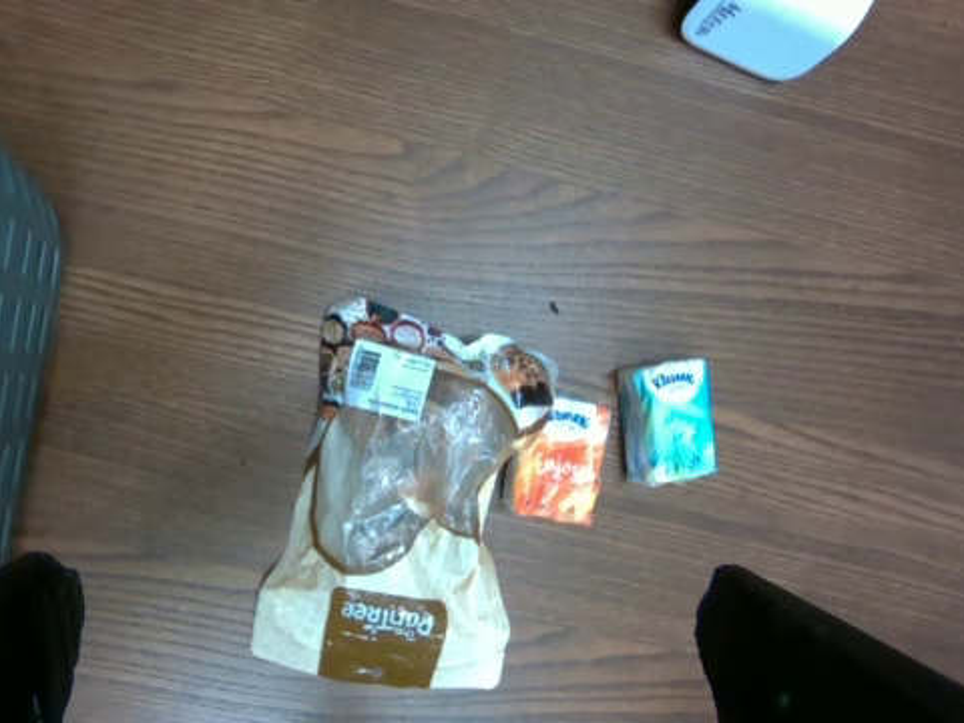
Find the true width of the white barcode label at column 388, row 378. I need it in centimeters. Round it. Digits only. 5
